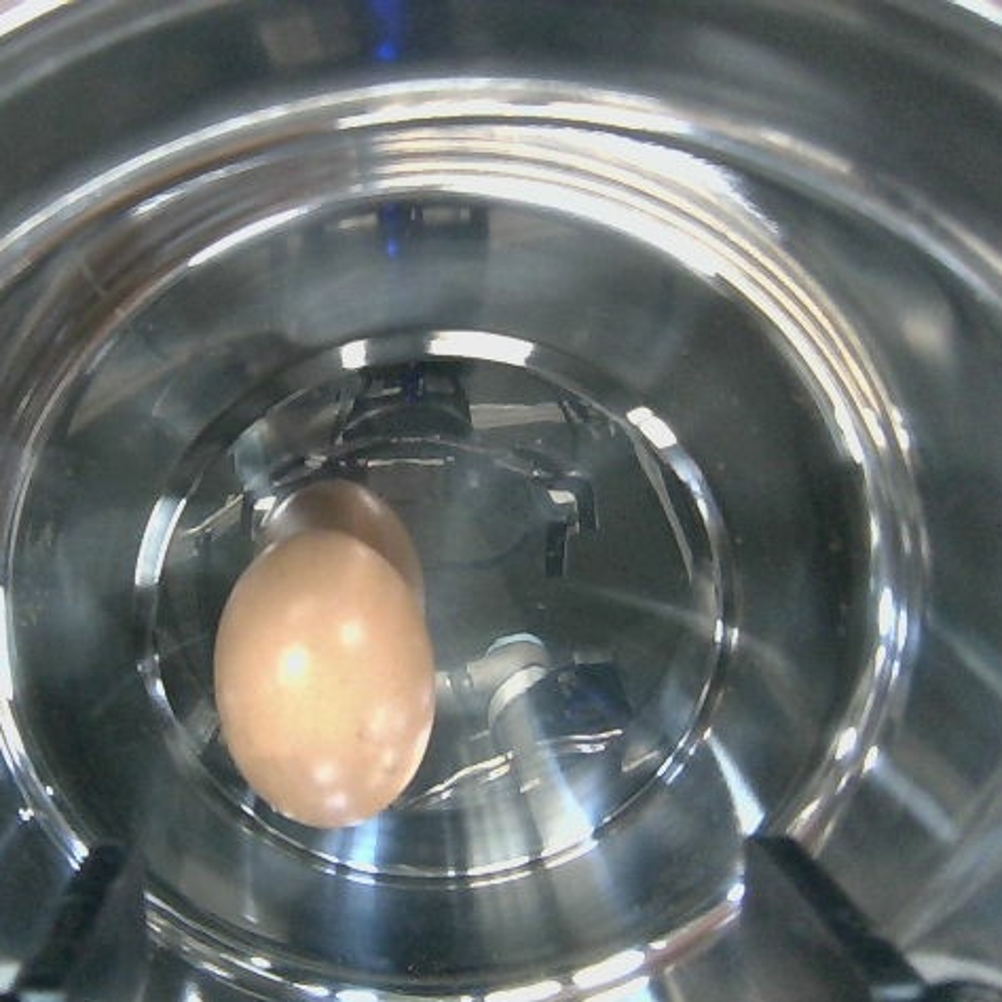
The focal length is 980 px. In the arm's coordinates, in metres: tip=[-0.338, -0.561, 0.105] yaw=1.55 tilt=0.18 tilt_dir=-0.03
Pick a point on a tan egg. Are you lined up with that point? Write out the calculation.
Tan egg: pixel (324, 664)
Going straight down, the gripper lands at: (425, 763)
Offset right in the image ≈ -0.018 m
Offset up in the image ≈ 0.023 m
Image right, in the arm's axes = (cos(yaw), sin(yaw)) = (cos(1.55), sin(1.55)) = (0.021, 1.000)
Image up, in the arm's axes = (-sin(yaw), cos(yaw)) = (-1.000, 0.021)
Move = offset right * image right + offset up * image up = -0.018 * (0.021, 1.000) + 0.023 * (-1.000, 0.021) = (-0.023, -0.018) m
Goal = tip + move = (-0.338, -0.561) + (-0.023, -0.018) = (-0.361, -0.579) m
Distance to move = sqrt((-0.023)^2 + (-0.018)^2) = 0.029 m
Lined up (within 0.02 m)? 0.029 >= 0.02, so no
